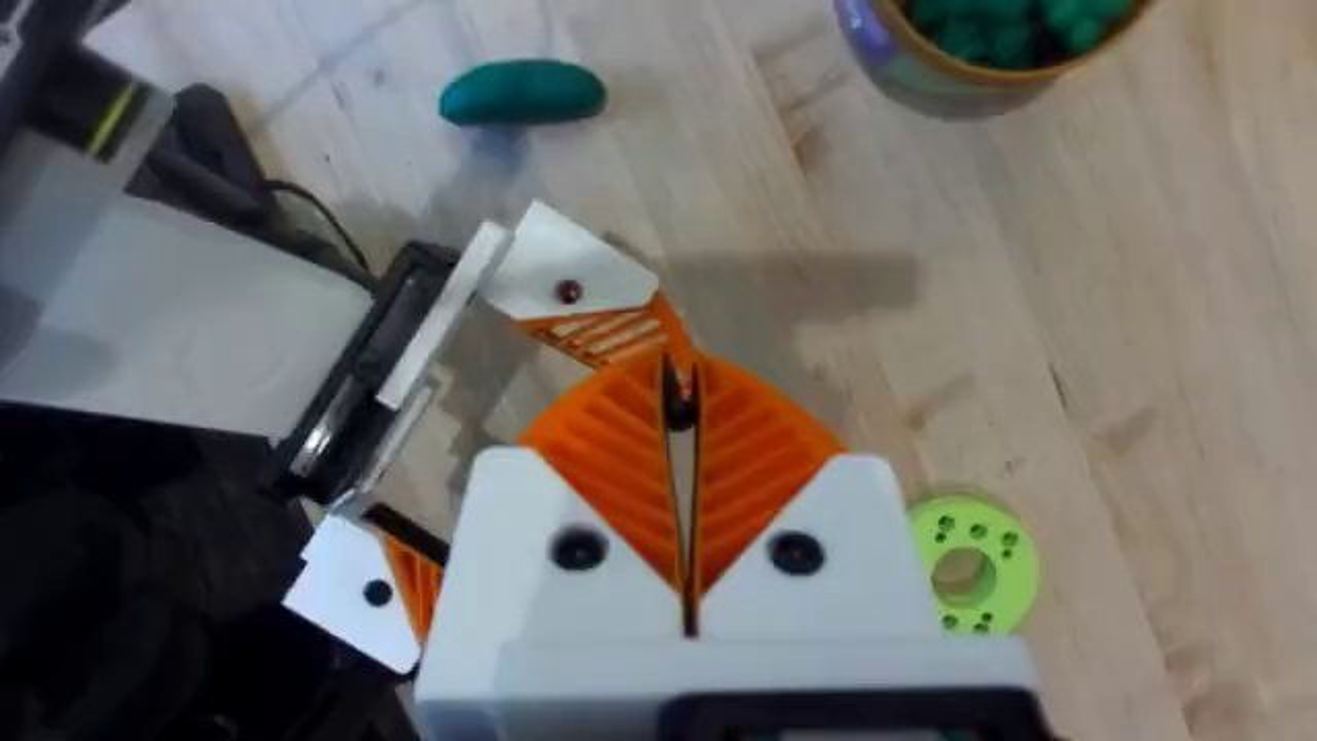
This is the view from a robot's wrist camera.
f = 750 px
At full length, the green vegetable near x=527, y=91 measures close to three inches.
